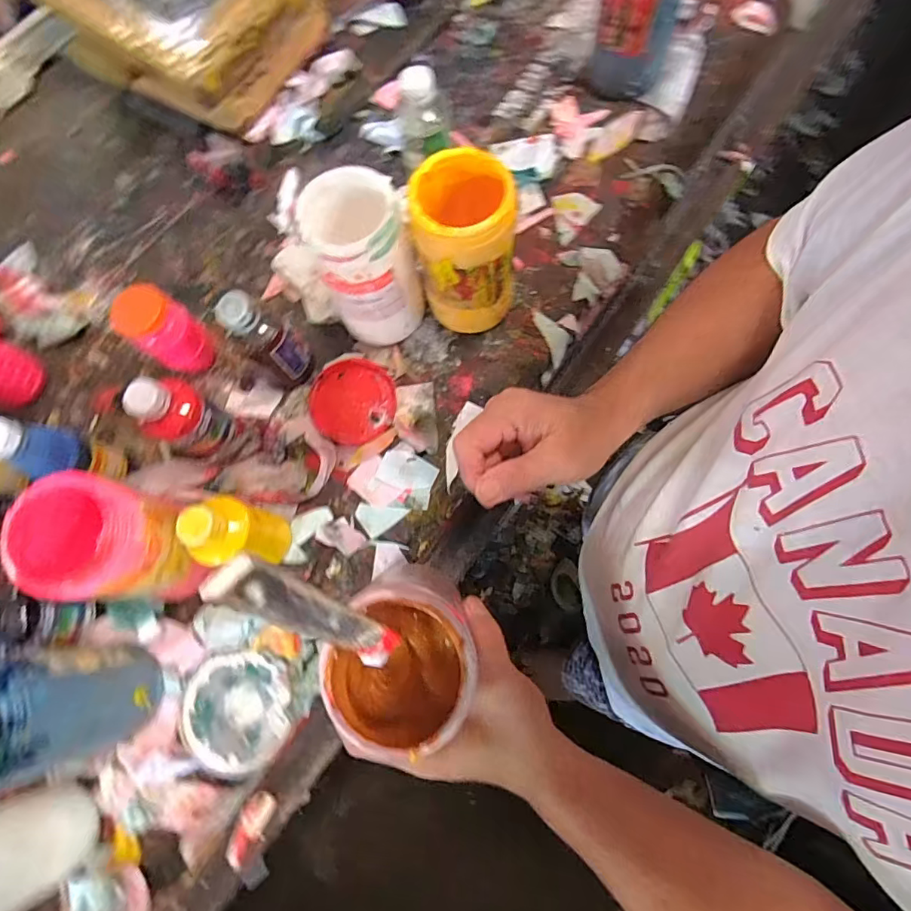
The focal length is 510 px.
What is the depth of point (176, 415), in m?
0.481
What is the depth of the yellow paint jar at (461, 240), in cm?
52.5
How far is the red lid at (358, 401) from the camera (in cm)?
57.5
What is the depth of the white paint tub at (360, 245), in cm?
52.1
